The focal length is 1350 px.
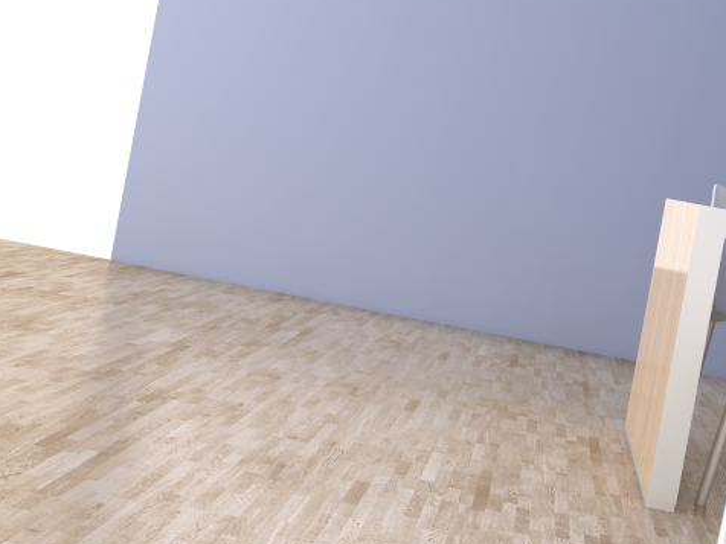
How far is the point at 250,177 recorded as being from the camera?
237 inches

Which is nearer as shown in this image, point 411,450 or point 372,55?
point 411,450

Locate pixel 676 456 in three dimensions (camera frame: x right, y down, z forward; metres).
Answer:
(0.73, 0.43, 3.17)

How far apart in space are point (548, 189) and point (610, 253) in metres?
0.39

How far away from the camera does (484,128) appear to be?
5.87m

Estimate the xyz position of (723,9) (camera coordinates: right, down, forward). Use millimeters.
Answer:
(1556, -1128, 5680)

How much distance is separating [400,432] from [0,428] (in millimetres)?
1068

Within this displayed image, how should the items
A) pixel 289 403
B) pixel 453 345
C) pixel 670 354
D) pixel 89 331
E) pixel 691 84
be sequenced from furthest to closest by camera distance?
pixel 691 84 → pixel 453 345 → pixel 89 331 → pixel 289 403 → pixel 670 354

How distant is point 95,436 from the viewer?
2970 mm

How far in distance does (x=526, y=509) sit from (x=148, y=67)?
3646 millimetres

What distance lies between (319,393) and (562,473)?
797mm

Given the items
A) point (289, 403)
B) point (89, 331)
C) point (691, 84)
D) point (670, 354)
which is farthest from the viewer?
point (691, 84)

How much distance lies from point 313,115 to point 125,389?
2690 millimetres

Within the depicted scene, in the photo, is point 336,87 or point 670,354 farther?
point 336,87

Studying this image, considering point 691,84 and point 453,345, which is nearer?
point 453,345

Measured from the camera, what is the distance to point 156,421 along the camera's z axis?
3.21 m

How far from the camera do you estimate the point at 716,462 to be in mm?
3277

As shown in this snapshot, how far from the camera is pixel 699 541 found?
295cm

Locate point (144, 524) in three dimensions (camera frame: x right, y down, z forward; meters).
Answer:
(-0.38, 0.43, 2.42)

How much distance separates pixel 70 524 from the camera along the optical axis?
2.35 m

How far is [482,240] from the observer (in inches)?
232

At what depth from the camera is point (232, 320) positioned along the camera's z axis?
4.96 metres

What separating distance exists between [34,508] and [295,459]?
0.78 m
